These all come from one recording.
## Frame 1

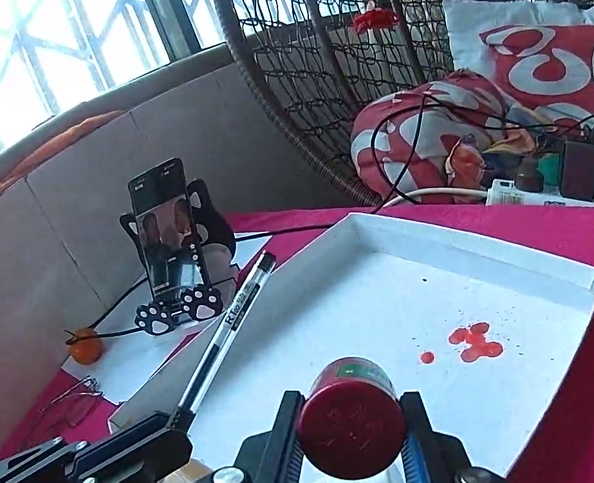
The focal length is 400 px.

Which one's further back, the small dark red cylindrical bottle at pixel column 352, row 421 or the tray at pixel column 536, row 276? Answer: Looks like the tray.
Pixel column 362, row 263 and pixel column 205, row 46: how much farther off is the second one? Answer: Pixel column 205, row 46 sits 41 cm further back.
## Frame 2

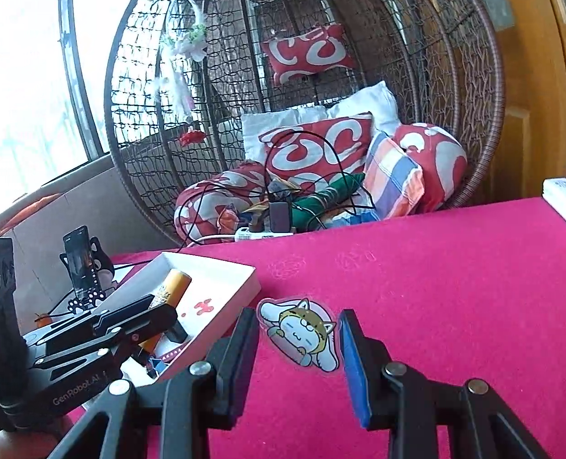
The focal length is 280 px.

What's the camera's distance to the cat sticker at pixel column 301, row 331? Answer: Roughly 11 cm.
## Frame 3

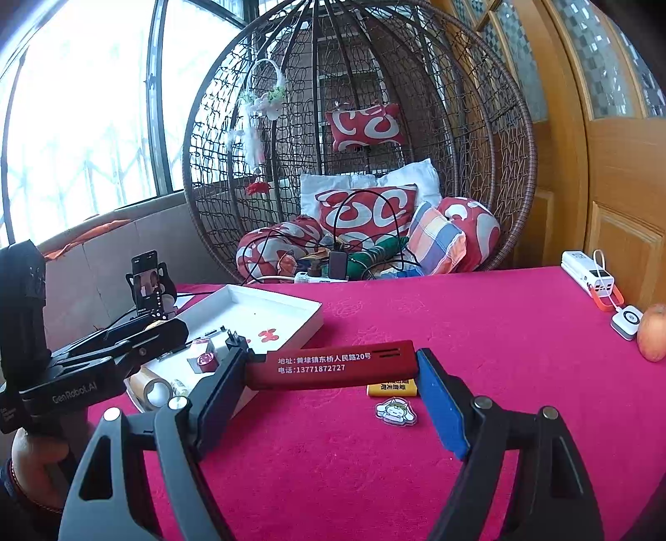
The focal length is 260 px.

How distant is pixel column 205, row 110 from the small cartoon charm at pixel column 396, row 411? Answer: I'd say 89 cm.
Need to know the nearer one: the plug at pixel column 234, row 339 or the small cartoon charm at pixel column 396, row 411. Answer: The small cartoon charm is the nearer one.
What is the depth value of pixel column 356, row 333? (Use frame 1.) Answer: About 31 cm from the camera.
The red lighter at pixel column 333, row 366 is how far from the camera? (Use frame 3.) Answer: Depth: 10 cm.
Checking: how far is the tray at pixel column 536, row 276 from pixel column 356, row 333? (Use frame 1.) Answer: ~15 cm
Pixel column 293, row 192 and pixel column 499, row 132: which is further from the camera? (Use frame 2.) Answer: My answer is pixel column 293, row 192.
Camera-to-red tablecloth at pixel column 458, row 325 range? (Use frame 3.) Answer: Maybe 35 cm.
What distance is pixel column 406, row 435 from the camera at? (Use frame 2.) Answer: Roughly 5 cm.
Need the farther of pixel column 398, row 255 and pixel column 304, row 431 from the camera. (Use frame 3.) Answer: I think pixel column 398, row 255.
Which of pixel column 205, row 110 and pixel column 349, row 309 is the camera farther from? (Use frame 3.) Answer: Pixel column 205, row 110, I'd say.
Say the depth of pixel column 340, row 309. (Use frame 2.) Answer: About 33 cm.
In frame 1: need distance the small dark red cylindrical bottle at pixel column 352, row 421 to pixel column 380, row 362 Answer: Roughly 18 cm in a straight line.
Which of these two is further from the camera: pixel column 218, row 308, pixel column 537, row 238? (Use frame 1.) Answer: pixel column 218, row 308
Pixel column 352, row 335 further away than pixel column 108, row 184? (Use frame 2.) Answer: no
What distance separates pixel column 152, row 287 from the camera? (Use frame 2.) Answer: Around 50 cm.
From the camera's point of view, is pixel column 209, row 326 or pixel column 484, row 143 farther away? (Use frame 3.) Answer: I'd go with pixel column 484, row 143.
